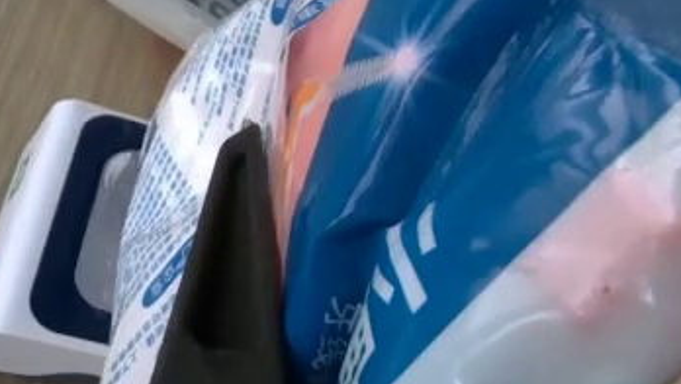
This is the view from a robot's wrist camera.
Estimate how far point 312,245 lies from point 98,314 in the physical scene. My estimate is 0.16 metres.
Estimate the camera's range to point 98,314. Roughly 0.22 metres.
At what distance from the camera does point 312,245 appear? About 0.08 metres from the camera.
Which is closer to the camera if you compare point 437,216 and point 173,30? Point 437,216, I think.
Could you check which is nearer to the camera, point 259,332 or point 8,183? Point 259,332 is the nearer one.
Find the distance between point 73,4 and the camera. About 0.30 metres from the camera.
